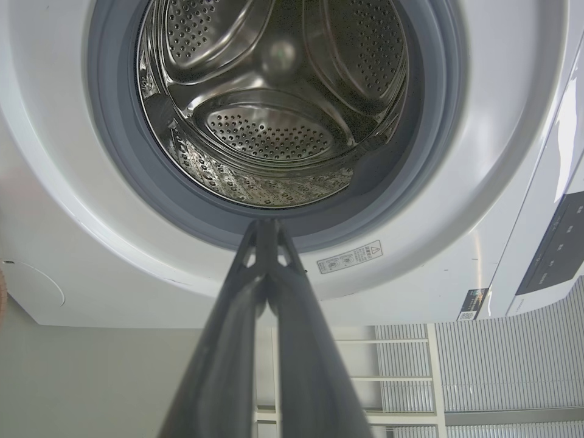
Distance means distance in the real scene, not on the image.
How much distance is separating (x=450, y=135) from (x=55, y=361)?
758mm

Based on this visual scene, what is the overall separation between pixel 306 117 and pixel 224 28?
249 mm

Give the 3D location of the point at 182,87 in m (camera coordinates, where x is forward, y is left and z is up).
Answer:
(0.638, 0.244, 0.293)

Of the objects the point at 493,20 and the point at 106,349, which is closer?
the point at 493,20

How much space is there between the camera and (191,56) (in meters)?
0.602

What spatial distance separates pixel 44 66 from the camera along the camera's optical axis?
0.834 feet

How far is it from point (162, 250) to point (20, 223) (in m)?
0.177

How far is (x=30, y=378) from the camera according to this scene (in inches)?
19.38

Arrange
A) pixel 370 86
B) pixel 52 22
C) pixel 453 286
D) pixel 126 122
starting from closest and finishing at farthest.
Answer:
pixel 52 22
pixel 126 122
pixel 453 286
pixel 370 86

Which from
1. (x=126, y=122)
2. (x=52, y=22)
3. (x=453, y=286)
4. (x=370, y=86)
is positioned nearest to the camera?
(x=52, y=22)

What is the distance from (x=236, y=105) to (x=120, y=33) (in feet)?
1.418

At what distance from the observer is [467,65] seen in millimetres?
255

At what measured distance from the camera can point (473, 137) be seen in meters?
0.291

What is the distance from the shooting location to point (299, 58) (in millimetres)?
603

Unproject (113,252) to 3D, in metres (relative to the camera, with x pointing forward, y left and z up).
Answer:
(0.365, 0.228, -0.044)

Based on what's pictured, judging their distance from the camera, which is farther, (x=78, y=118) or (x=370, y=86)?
(x=370, y=86)

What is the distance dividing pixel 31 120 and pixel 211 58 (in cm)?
41.1

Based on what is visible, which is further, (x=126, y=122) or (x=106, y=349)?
(x=106, y=349)

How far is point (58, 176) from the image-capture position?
317 millimetres

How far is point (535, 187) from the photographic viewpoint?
30.6cm

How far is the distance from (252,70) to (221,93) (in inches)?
3.36

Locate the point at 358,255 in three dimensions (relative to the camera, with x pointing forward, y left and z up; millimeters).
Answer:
(387, -84, -47)

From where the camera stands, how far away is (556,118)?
26.5 cm
